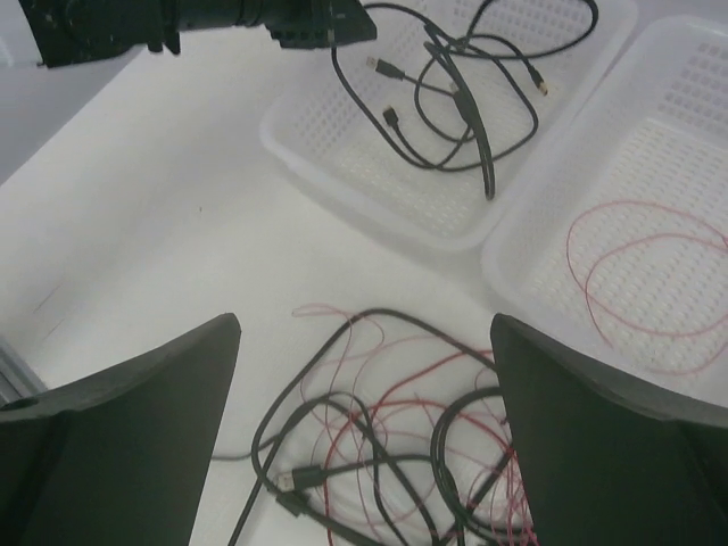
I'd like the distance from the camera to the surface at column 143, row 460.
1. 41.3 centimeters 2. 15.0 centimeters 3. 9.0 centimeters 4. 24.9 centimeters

3

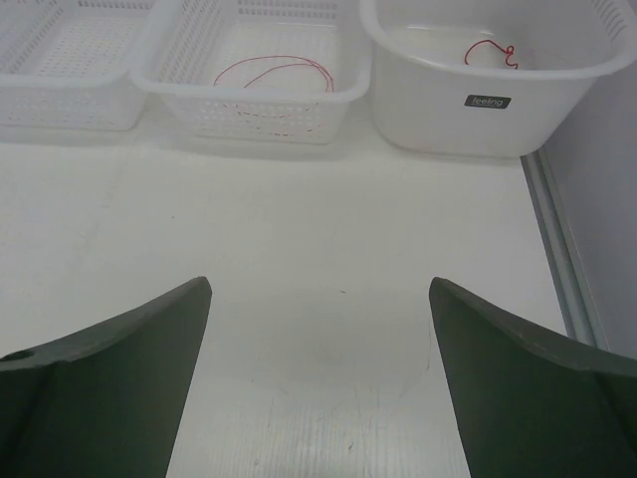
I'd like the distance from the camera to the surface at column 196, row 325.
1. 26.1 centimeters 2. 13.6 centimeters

2

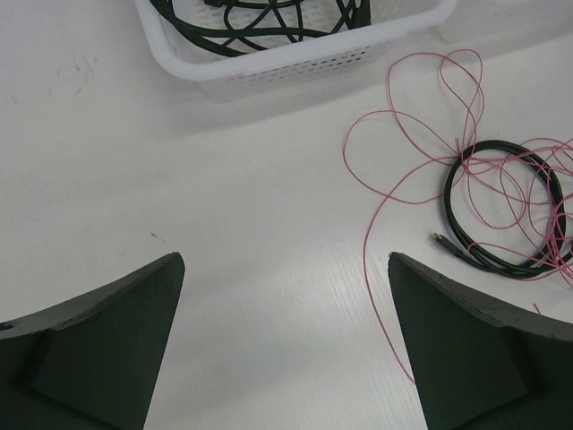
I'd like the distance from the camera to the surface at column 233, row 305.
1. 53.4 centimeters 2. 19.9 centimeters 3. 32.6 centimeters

3

